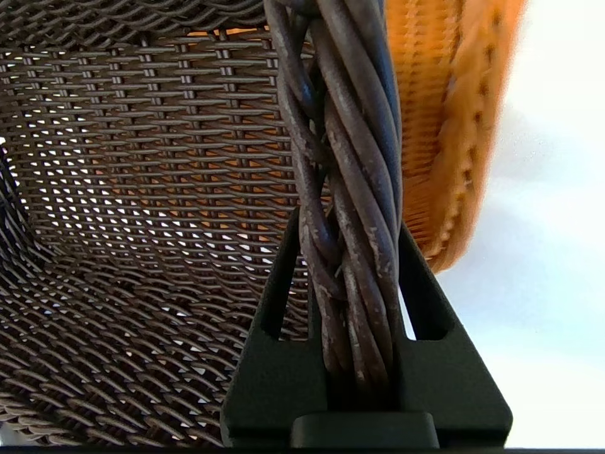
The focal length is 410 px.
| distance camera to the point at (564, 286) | 324 millimetres |
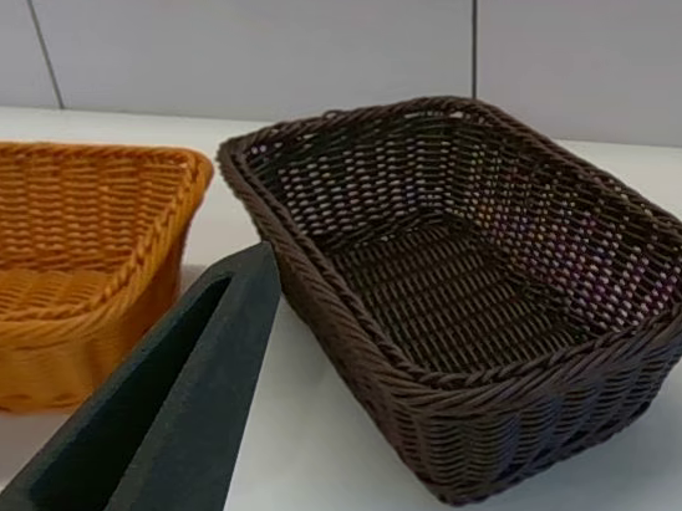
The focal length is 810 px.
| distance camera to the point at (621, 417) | 375 millimetres |
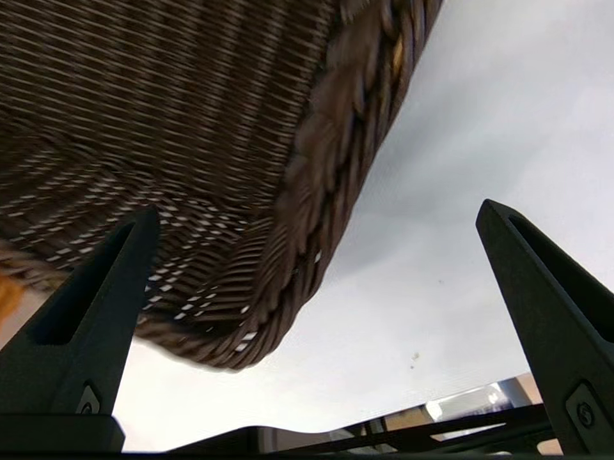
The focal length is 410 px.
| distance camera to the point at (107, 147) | 255 millimetres |
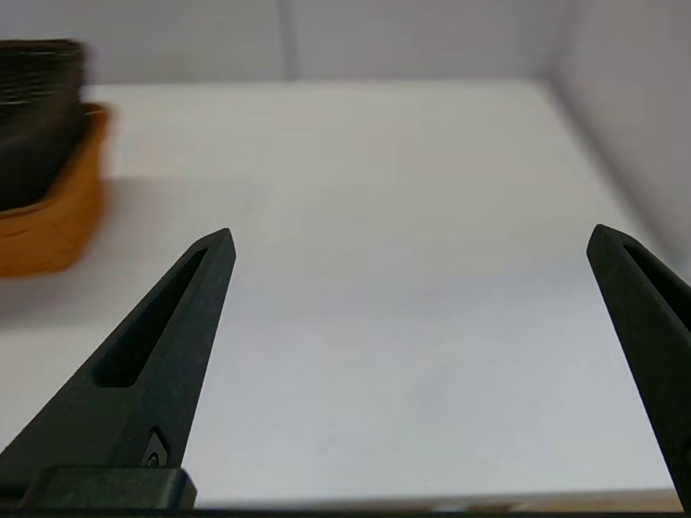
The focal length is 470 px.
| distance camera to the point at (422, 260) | 414 millimetres |
